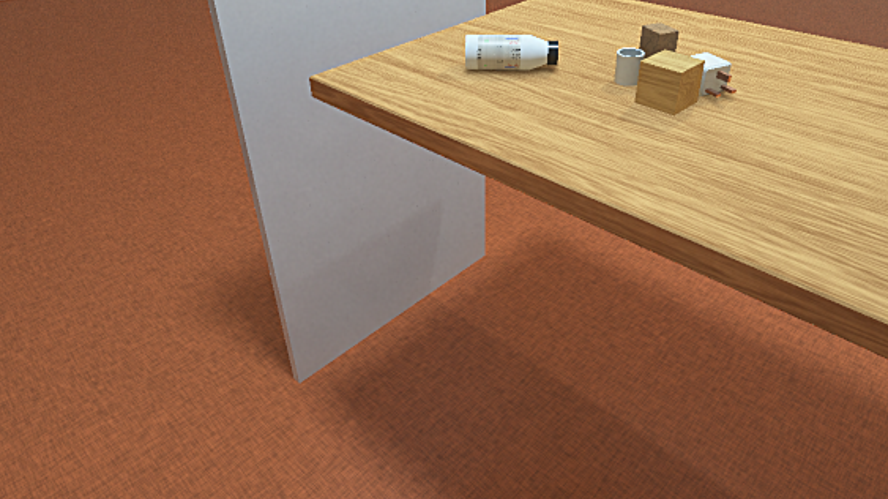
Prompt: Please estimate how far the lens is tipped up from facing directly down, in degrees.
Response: Around 52°

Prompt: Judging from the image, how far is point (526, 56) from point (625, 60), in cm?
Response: Around 11.8 cm

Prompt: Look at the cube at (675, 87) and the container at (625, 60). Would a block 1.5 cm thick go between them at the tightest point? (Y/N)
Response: Y

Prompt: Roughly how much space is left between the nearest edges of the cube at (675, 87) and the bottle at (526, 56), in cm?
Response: Around 11.7 cm

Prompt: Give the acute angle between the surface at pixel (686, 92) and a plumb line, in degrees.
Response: Around 0°

